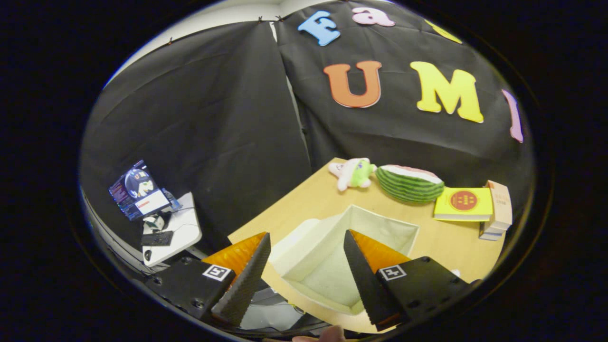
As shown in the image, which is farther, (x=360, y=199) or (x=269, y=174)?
(x=269, y=174)

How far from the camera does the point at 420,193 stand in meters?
0.474

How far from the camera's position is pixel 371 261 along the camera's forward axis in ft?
0.277

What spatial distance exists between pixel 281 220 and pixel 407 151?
2.505ft

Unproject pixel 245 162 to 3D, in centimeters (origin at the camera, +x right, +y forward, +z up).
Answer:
(-42.6, 100.0, 11.7)

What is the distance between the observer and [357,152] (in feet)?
3.271

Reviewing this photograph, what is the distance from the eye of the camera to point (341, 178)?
0.706m

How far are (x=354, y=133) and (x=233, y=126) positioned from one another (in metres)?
0.778

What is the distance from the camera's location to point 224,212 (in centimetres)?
99.5

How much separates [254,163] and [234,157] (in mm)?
156

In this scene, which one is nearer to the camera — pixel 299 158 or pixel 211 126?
pixel 211 126

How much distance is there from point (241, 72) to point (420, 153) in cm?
123.4

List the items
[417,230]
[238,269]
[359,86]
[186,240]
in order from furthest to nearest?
1. [359,86]
2. [186,240]
3. [417,230]
4. [238,269]

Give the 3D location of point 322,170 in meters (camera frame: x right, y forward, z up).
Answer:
(0.081, 0.902, 0.043)

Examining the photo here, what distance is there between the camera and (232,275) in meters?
0.064

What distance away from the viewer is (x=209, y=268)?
0.200 ft

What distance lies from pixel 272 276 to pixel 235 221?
81.8 centimetres

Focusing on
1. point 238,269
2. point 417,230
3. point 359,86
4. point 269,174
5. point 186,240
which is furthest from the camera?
point 269,174

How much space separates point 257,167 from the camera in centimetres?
106.5

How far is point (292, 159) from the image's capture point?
1.236 m

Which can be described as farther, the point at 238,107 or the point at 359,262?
the point at 238,107

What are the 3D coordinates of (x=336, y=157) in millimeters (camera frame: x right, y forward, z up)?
(199, 1082, 156)

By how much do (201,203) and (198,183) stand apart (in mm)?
167
